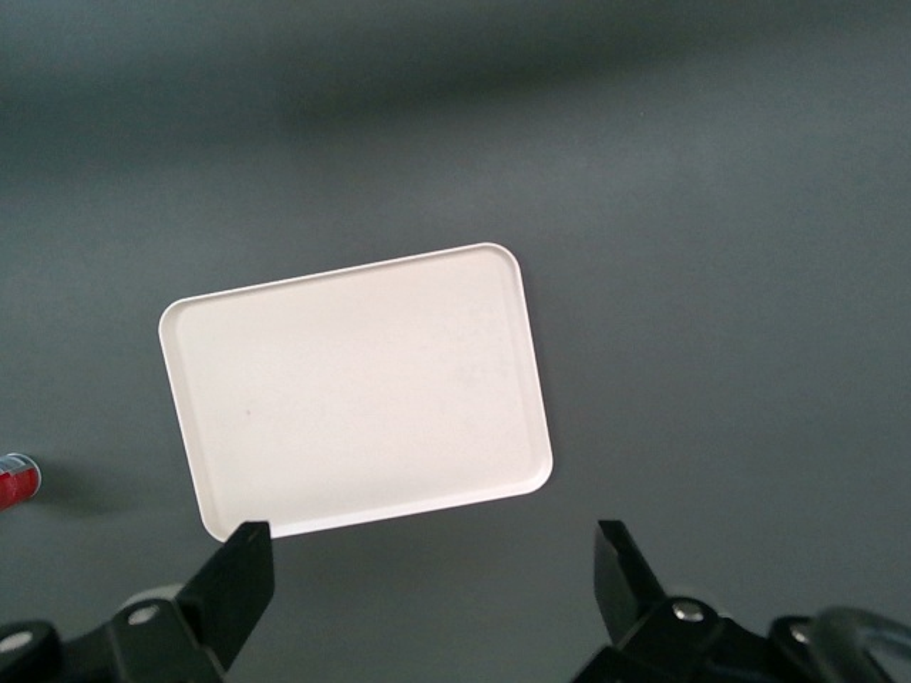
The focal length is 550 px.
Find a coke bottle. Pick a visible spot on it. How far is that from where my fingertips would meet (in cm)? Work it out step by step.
Where the fingertips would meet: pixel (427, 530), depth ≈ 15.5 cm
Coke bottle: pixel (17, 478), depth ≈ 56.0 cm
Forward = object depth − fingertip depth = 56.0 − 15.5 = 40.5 cm
Right of the fingertips ≈ -44.8 cm
Down from the fingertips ≈ 8.8 cm
Straight-line distance = √(forward² + right² + down²) = √(40.5² + (-44.8)² + 8.8²) = 61.0 cm
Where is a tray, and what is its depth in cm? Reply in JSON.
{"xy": [201, 320], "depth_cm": 57.3}
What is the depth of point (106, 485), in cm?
58.8
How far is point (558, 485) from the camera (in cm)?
59.6
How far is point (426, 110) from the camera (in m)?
0.561
